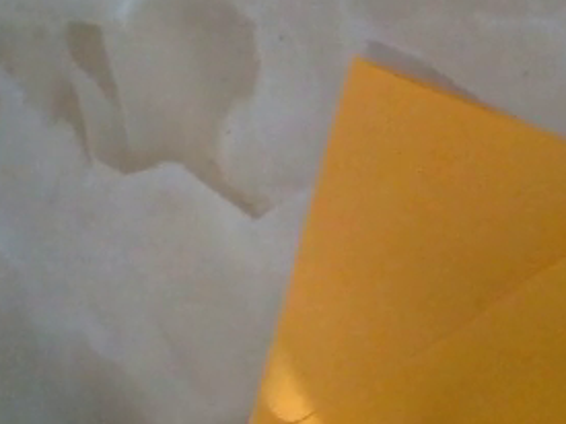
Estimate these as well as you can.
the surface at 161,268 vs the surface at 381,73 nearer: surface at 381,73
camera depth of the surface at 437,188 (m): 0.085
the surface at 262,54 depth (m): 0.102
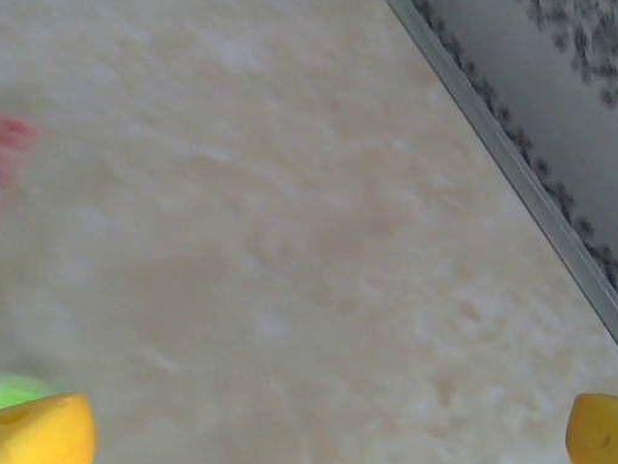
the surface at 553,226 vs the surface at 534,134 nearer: surface at 553,226
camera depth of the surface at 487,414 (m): 0.232
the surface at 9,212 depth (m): 0.241
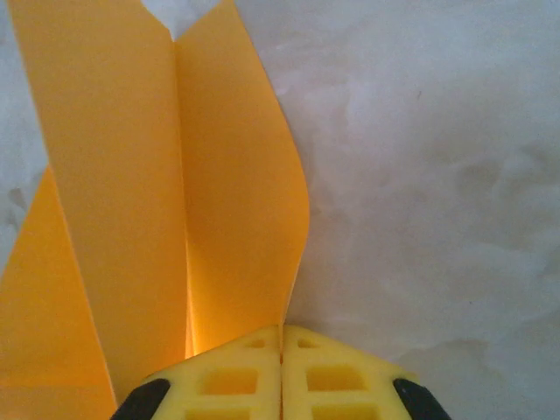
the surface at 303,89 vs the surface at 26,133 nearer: surface at 303,89
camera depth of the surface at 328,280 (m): 0.091
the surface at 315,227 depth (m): 0.092
